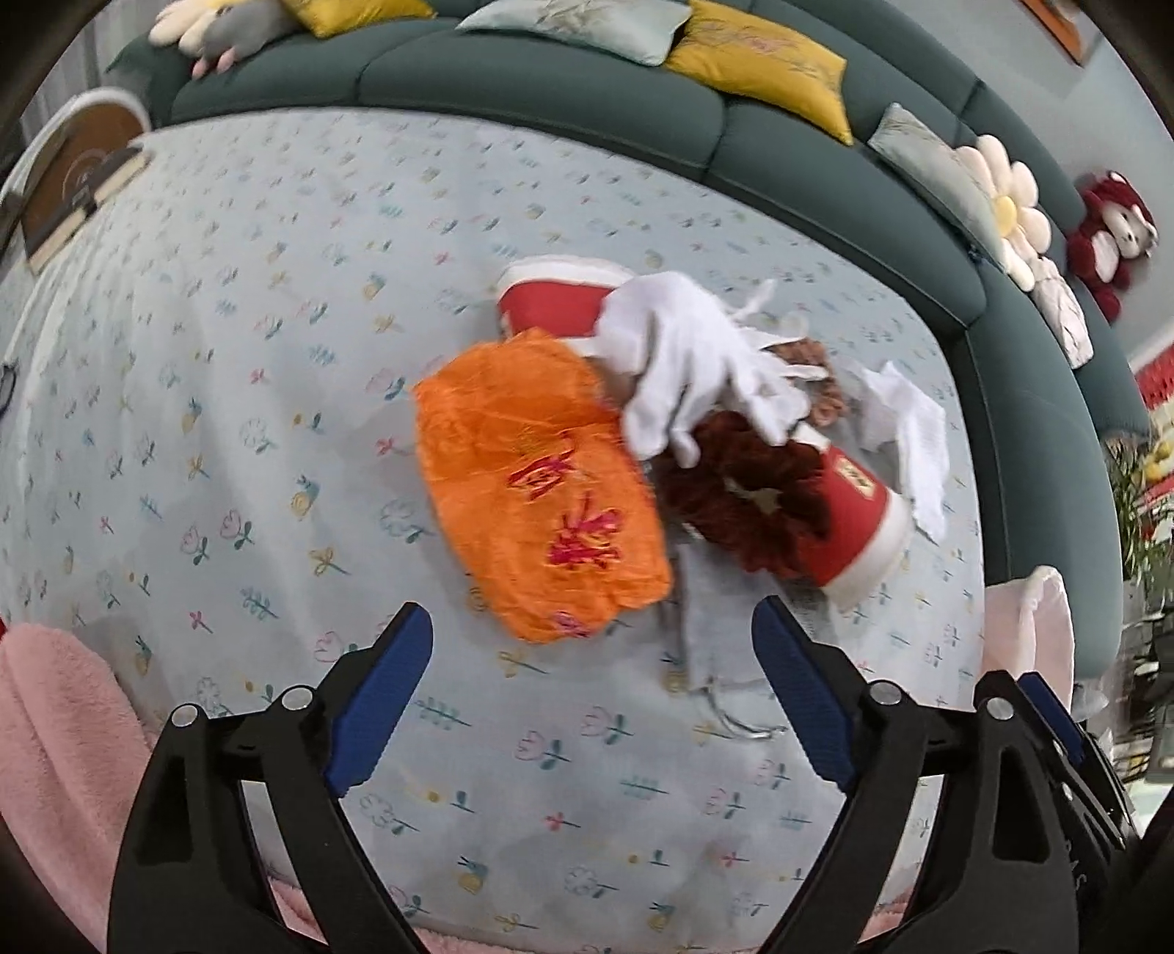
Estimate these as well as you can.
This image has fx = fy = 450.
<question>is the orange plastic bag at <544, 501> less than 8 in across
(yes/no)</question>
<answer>Yes.</answer>
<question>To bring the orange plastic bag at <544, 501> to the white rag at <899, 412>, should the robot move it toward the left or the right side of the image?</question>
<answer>right</answer>
